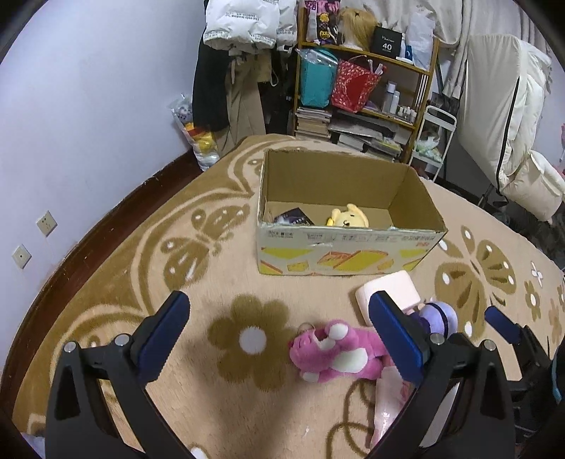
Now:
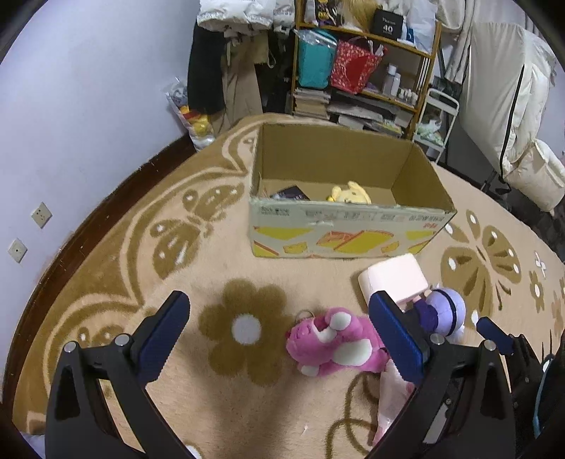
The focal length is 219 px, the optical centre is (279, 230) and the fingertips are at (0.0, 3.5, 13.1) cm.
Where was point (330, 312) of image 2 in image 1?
[330, 323]
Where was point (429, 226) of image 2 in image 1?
[422, 244]
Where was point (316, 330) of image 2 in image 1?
[317, 340]
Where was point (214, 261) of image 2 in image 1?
[222, 277]
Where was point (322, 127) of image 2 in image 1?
[323, 153]
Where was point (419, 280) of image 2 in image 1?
[412, 295]
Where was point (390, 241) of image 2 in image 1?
[385, 259]
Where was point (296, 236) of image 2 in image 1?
[298, 255]
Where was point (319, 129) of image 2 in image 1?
[321, 155]
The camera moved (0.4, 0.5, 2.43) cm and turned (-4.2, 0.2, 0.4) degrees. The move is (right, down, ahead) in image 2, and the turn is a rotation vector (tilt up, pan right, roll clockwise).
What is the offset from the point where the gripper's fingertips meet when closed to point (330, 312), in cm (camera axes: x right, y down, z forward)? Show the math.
In image 1: (330, 323)
Lens distortion: small
With the camera's turn undone = (330, 323) rotated by (4.2, -0.2, -0.4) degrees = (328, 304)
Shift in y = 304 − 312 = -8 px, too small to triangulate
Depth ≈ 18.2 cm
Right of the camera ≈ 4.6 cm
Down from the camera ≈ 7.3 cm
From the fingertips = (right, down, depth) − fingertips = (4.6, 7.3, 18.2) − (0.0, 3.5, 13.1) = (4.6, 3.8, 5.1) cm
Would closing now pinch that exact spot? no
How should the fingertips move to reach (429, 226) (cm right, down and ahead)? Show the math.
In image 1: (422, 244)
Lens distortion: too large to triangulate
Depth ≈ 21.7 cm
Right of the camera ≈ 18.1 cm
Down from the camera ≈ -0.5 cm
From the fingertips = (right, down, depth) − fingertips = (18.1, -0.5, 21.7) − (0.0, 3.5, 13.1) = (18.1, -4.0, 8.6) cm
Would closing now pinch that exact spot? no
